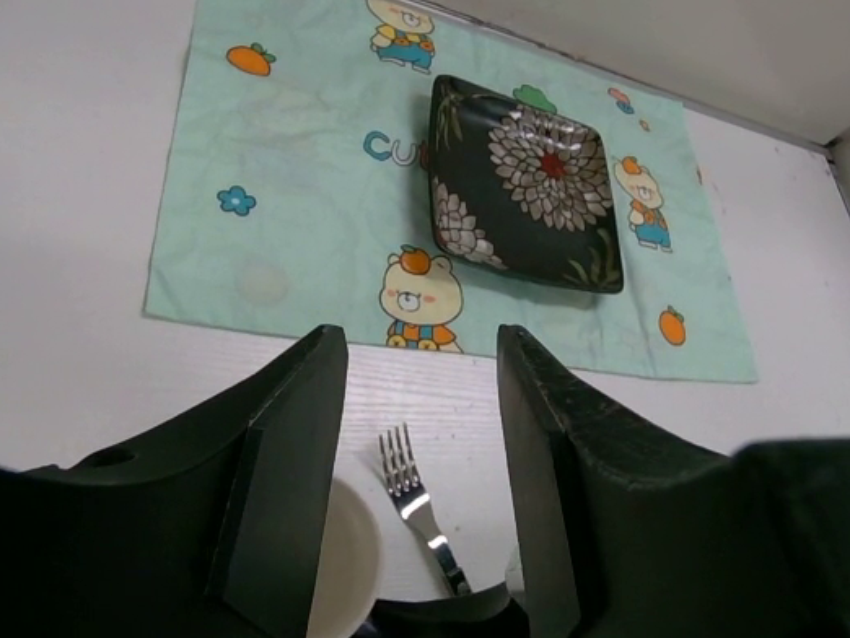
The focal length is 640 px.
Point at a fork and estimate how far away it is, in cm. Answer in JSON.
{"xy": [407, 492], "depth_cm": 42.1}
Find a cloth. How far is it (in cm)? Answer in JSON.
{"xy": [295, 228], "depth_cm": 47.0}
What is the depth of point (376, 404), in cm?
44.1
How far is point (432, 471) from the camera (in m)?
0.437
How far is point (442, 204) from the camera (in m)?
0.522
